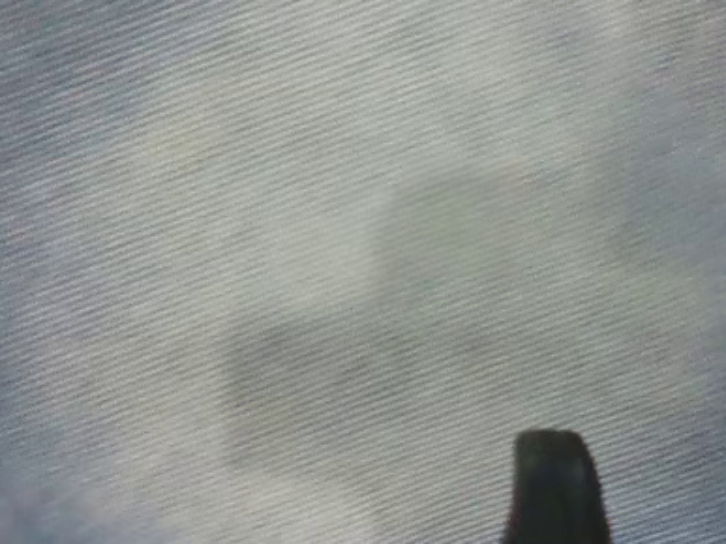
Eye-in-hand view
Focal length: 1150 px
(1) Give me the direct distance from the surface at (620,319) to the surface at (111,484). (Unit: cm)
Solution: It comes to 9.1cm.
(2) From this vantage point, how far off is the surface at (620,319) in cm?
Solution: Its depth is about 18.1cm.
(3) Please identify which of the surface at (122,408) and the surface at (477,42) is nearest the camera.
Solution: It's the surface at (477,42).
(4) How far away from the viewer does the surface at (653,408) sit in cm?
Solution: Approximately 18.4cm.
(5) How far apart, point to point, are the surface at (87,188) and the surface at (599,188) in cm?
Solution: My estimate is 8.3cm.
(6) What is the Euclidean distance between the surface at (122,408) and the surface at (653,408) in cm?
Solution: About 8.9cm apart.
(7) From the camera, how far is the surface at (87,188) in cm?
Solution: The depth is 19.2cm.
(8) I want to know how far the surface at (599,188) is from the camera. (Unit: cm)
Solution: That's 17.6cm.
